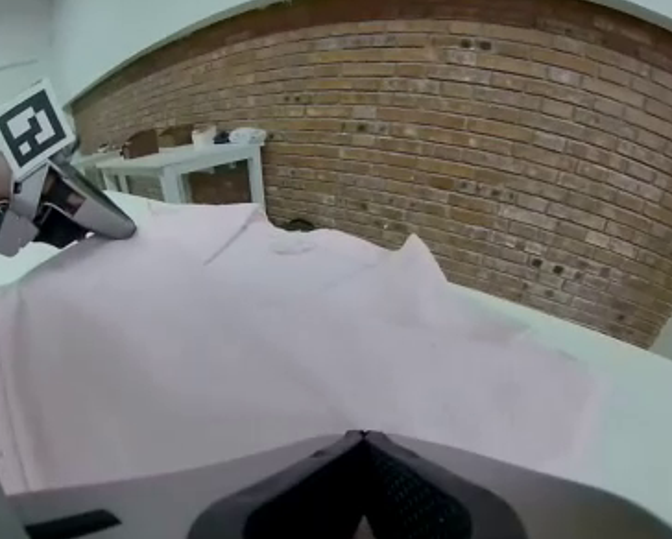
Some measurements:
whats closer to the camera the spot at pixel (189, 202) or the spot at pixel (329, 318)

the spot at pixel (329, 318)

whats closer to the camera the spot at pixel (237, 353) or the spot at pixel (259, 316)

the spot at pixel (237, 353)

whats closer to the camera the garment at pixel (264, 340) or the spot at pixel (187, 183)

the garment at pixel (264, 340)

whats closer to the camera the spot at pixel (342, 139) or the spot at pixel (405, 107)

the spot at pixel (405, 107)

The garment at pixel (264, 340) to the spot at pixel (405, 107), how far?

1140 mm

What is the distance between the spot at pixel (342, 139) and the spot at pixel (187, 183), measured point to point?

1235 mm

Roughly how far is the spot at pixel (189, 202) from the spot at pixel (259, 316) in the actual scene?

2055 mm

